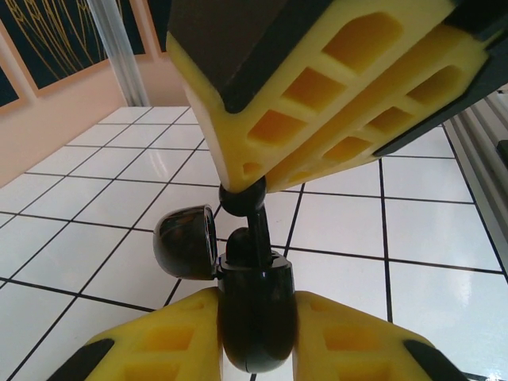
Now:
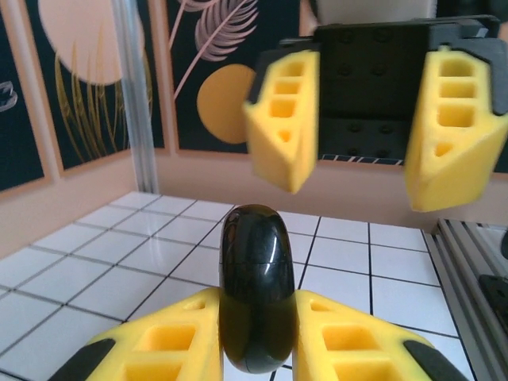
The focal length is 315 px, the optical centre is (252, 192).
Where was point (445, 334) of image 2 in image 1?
[462, 200]
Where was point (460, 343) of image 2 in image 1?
[477, 206]
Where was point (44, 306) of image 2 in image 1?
[52, 225]
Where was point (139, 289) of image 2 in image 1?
[143, 197]
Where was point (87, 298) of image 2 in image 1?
[93, 213]
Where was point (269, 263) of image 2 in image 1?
moved
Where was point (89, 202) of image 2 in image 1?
[76, 122]
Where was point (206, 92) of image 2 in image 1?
out of view
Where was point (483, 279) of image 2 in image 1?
[501, 144]
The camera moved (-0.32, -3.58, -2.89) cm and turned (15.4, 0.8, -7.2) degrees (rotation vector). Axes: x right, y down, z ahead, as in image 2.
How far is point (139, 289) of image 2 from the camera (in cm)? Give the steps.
In image 1: (143, 197)
Lens distortion: small
Without the rotation = (143, 197) rotated by (-15.4, -0.8, 7.2) degrees = (129, 269)
Shift in y = 269 - 289 = -20 px
Pixels from centre = 269 - 192 = 77 px
Depth = (focal length * move down - pixels from centre * move ahead) / shift = (315 * (-3.58) - 77 * (-2.89)) / (-20) = (-1127.7 - (-222.53)) / (-20) = -905.17 / (-20) = 45.3 cm
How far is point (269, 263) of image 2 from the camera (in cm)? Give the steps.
In image 1: it moved, so can't triangulate
Estimated depth ~ 7.8 cm
